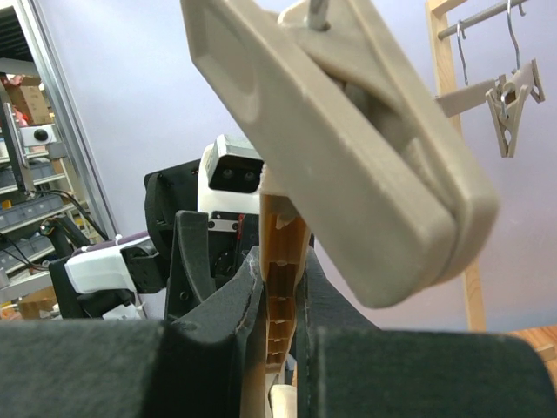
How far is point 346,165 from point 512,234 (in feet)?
2.518

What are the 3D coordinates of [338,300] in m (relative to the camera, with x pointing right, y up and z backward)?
(0.015, -0.022, -0.090)

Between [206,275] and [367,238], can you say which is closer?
[367,238]

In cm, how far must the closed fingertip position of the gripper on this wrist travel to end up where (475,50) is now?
64.6

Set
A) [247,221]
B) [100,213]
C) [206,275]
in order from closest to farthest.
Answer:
[206,275] < [247,221] < [100,213]

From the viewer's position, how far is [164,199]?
354mm

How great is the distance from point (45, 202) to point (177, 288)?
15.886ft

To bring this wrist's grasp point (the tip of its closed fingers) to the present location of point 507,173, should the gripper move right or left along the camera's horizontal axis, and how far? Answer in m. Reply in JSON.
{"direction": "right", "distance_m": 0.421}

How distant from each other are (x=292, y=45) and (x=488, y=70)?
69.4cm

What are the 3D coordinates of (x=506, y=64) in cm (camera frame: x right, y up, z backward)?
(39.4, 24.9, -61.5)

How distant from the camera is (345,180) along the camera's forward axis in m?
0.062

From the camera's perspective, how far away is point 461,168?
0.058 m

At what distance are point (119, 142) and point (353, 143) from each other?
792mm

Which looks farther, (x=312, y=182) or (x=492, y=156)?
(x=492, y=156)

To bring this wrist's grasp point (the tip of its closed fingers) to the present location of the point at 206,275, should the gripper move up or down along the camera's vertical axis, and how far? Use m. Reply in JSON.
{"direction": "down", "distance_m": 0.026}

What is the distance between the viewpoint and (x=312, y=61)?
2.65 inches

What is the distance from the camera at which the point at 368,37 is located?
7.0cm

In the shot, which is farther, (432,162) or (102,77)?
(102,77)

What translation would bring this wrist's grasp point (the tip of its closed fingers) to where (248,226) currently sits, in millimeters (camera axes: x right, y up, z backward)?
(-26, 5, -148)

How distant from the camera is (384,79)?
0.066 meters

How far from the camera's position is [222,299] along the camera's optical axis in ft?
0.304

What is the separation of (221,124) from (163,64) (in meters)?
0.154

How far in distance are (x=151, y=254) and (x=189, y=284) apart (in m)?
0.149

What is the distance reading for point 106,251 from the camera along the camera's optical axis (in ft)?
1.536

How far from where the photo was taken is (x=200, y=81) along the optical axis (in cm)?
71.0

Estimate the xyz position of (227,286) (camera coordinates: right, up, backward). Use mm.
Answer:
(-13, -21, -102)

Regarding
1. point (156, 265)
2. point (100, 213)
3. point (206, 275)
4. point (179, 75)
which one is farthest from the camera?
point (100, 213)
